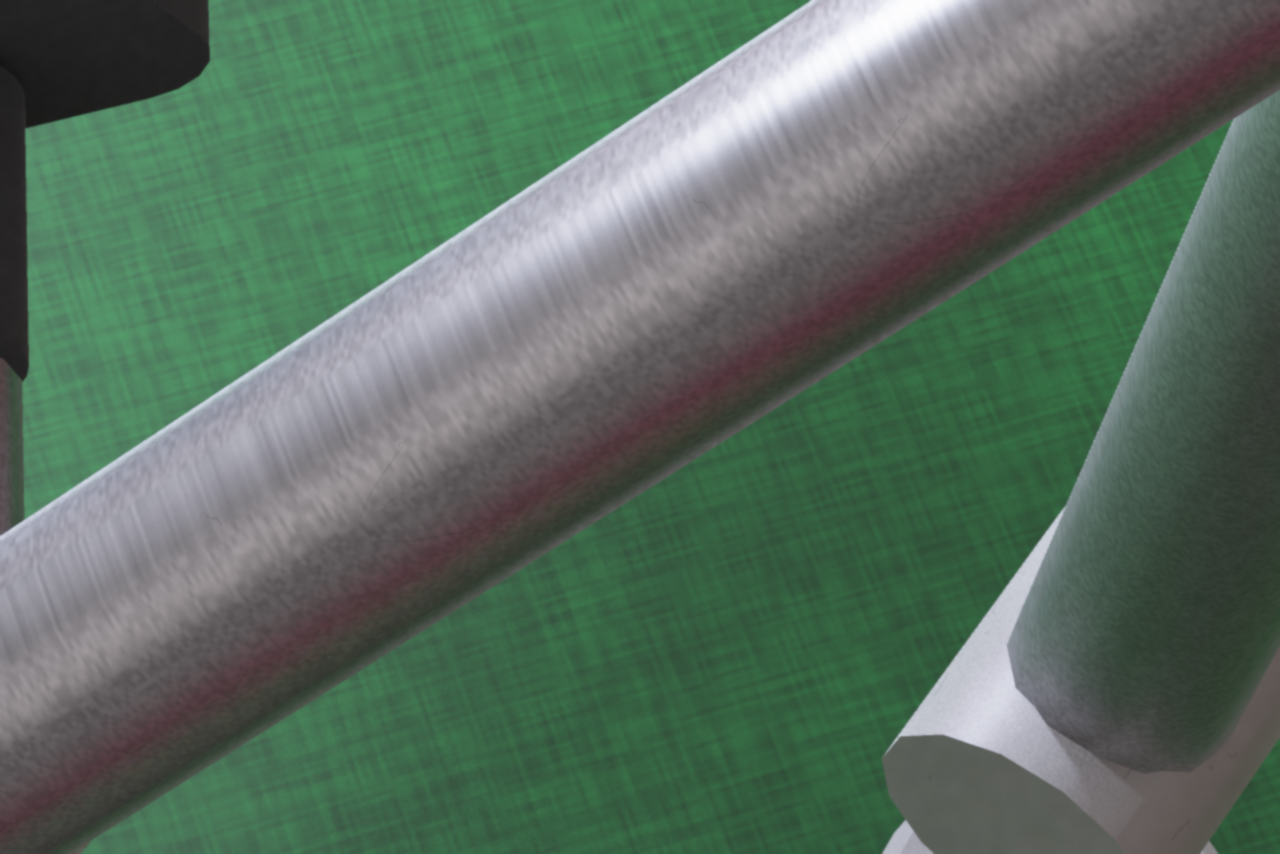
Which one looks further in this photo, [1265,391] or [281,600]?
[1265,391]

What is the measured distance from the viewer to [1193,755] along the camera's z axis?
1066 millimetres

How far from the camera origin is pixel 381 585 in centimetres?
83.4

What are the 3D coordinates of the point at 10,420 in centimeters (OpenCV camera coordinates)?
(-10.2, -0.1, 90.1)

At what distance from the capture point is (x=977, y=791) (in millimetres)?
1081

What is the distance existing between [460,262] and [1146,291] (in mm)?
502

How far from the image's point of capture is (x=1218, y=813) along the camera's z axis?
42.83 inches

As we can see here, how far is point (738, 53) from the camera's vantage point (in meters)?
0.820

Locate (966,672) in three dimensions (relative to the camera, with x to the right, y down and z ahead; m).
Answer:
(0.064, 0.048, 1.084)

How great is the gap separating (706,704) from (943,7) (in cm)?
47.5

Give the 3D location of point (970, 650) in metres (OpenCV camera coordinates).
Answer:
(0.065, 0.044, 1.090)

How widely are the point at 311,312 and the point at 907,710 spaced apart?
6.71 inches

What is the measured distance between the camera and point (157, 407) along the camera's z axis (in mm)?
1284

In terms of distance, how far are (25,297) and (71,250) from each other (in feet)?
1.291

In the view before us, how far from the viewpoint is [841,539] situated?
127.2 centimetres

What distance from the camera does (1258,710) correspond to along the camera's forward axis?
3.566 ft

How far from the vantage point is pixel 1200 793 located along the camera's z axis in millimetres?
1077

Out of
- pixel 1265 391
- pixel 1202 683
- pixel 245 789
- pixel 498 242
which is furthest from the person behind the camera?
pixel 245 789

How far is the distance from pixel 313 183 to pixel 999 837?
0.302 meters

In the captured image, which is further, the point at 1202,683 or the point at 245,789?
the point at 245,789

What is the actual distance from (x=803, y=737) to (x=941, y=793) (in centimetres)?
15.7

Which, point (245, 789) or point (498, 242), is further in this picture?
point (245, 789)

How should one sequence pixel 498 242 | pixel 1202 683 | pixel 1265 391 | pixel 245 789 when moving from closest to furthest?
pixel 498 242 → pixel 1265 391 → pixel 1202 683 → pixel 245 789
